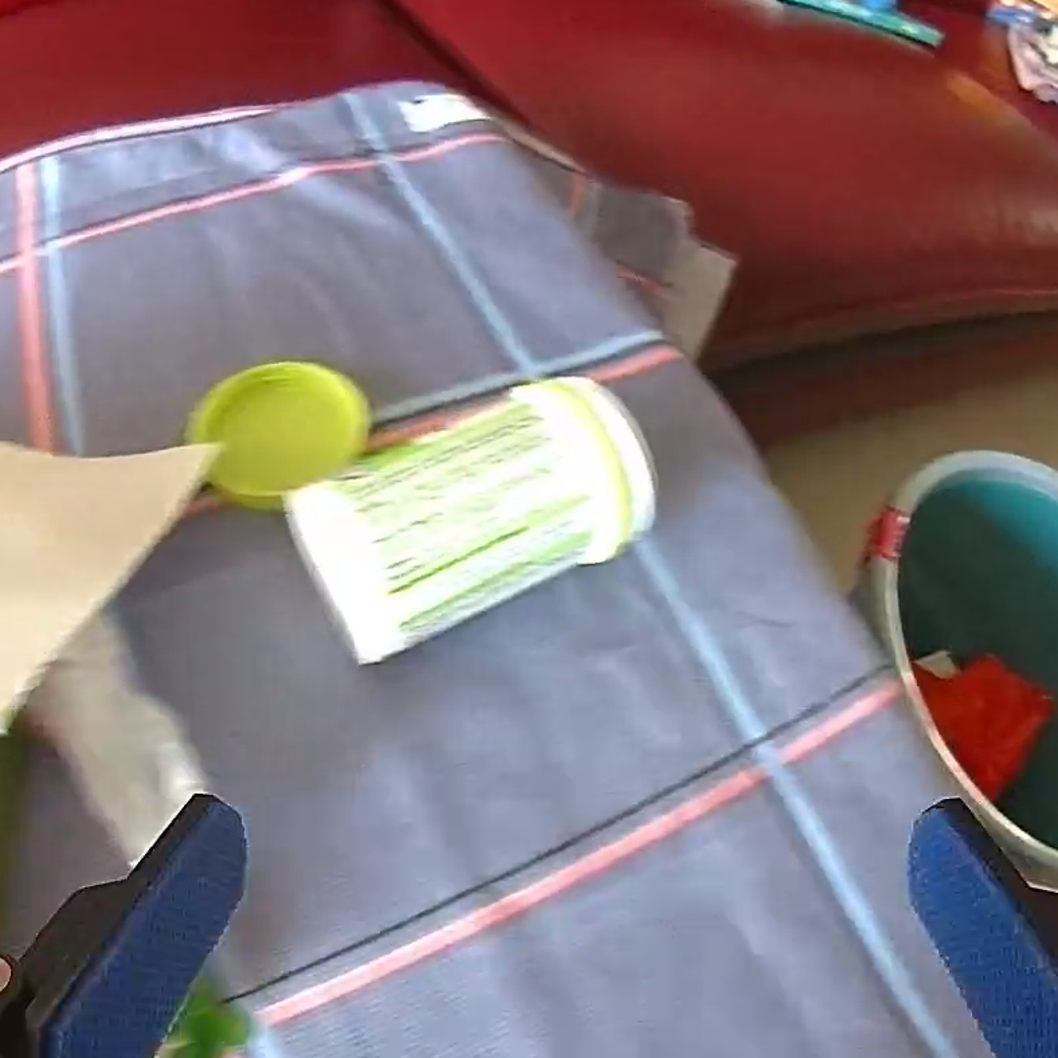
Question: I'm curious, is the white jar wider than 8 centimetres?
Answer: no

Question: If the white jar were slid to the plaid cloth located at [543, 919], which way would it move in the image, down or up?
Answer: down

